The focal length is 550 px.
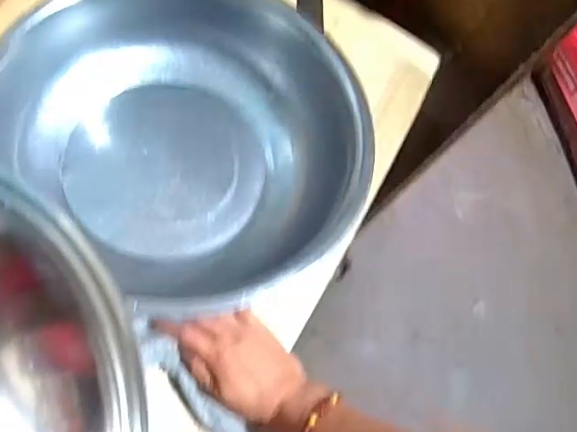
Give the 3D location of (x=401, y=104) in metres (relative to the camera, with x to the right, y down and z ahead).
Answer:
(0.148, -0.147, 0.693)

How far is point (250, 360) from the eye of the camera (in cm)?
45.7

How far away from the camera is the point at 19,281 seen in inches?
11.46

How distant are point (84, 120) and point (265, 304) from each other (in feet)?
0.90

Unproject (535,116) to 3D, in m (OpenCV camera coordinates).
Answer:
(0.928, -0.409, 1.898)

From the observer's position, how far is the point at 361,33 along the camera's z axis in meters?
0.72

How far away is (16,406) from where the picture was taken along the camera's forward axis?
0.24 meters

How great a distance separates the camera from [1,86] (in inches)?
18.01

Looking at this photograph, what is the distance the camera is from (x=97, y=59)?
23.18 inches

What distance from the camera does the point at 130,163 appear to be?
1.814 ft

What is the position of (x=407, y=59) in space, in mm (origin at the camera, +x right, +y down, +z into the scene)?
(165, -217, 718)

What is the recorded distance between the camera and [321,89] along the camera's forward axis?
0.54 metres

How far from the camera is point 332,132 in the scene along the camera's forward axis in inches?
21.05
